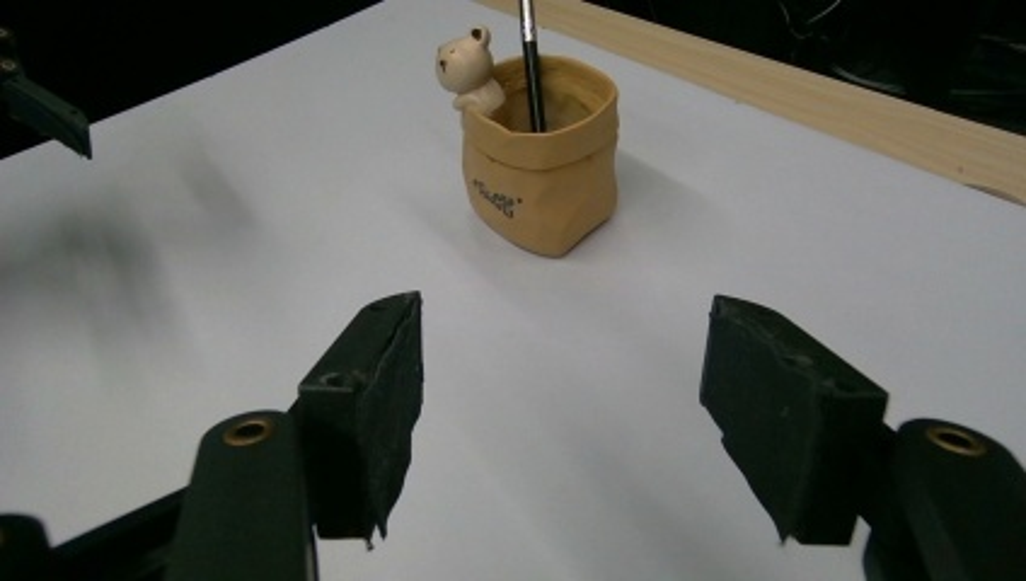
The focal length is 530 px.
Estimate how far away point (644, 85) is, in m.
0.386
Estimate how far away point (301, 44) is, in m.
0.529
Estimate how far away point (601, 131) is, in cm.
23.9
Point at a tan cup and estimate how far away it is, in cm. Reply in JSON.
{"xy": [540, 175], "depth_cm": 24.3}
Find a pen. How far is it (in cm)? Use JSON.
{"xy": [528, 32], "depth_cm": 26.3}
